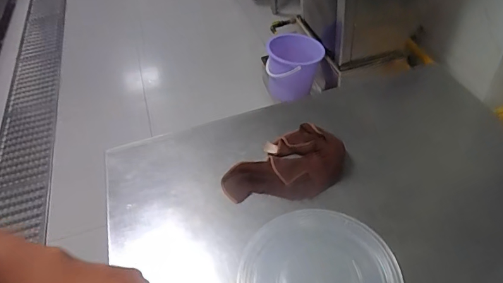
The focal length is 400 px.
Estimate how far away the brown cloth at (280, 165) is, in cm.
74.1
